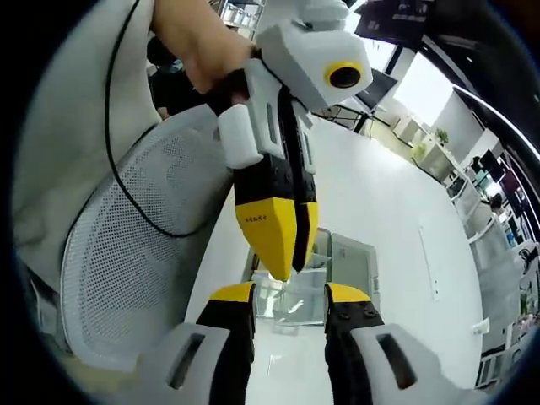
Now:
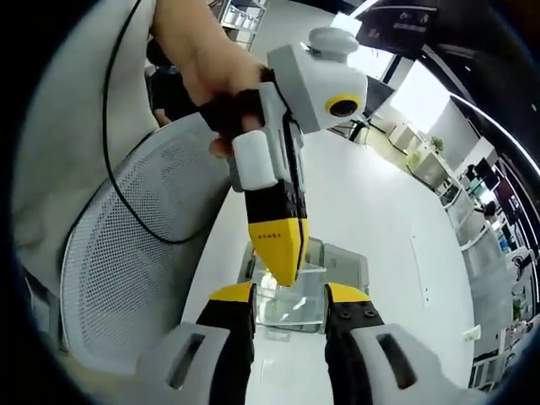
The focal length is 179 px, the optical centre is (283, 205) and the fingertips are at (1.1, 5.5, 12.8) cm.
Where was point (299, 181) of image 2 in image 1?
[306, 162]
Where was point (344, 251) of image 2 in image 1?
[352, 242]
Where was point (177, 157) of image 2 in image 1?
[180, 150]
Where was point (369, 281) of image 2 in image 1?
[378, 272]
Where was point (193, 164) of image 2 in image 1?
[196, 157]
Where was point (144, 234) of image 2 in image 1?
[147, 227]
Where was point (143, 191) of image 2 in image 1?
[145, 183]
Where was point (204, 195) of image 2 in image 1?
[208, 188]
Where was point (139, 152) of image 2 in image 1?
[142, 144]
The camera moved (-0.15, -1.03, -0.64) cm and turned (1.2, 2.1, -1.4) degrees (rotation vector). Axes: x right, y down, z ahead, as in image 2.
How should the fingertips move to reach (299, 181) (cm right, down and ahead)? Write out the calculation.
In image 1: (306, 162)
Lens distortion: too large to triangulate
Depth by eye ≈ 14.6 cm
Right of the camera = (x - centre x) * depth / focal length = (299 - 283) * 14.6 / 179 = 1.3 cm
Down from the camera = (y - centre y) * depth / focal length = (181 - 205) * 14.6 / 179 = -2.0 cm
Offset = (right, down, depth) - fingertips = (1.3, -2.0, 14.6) - (1.1, 5.5, 12.8) = (0.2, -7.5, 1.8) cm
Between the fingers? no
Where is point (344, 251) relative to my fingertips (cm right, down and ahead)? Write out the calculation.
In image 1: (352, 242)
Lens distortion: small
With the camera's turn undone = (352, 242) rotated by (-1.2, -2.1, 1.4) degrees = (344, 247)
Disparity in y = 247 - 251 = -4 px, too small to triangulate
Depth by eye ≈ 32.8 cm
Right of the camera ≈ 12.0 cm
Down from the camera ≈ 9.0 cm
Offset = (right, down, depth) - fingertips = (12.0, 9.0, 32.8) - (1.1, 5.5, 12.8) = (10.9, 3.5, 20.0) cm
Between the fingers? no
